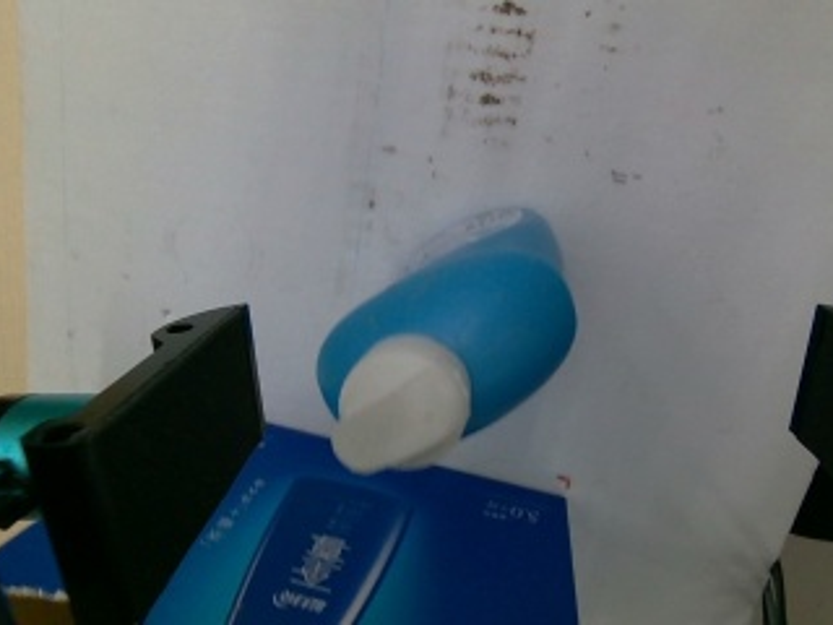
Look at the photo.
How wide is the white cap, so I know how far to open the claw? Answer: About 3.2 centimeters, judging by the image.
Of the two, the white sheet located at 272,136 and the box, which one is farther back? Answer: It's the white sheet.
Calculate the distance from the white sheet located at 272,136 to the blue bottle located at 451,345. Answer: approx 21.8 centimeters
What distance is there between the box located at 329,545 and the white cap located at 404,394? Answer: The distance is about 17.0 centimeters.
So how far away from us is the white cap in this picture? Answer: 13.5 centimeters, roughly.
Tell me the distance from the viewpoint to the blue bottle. Answer: About 15.5 centimeters from the camera.
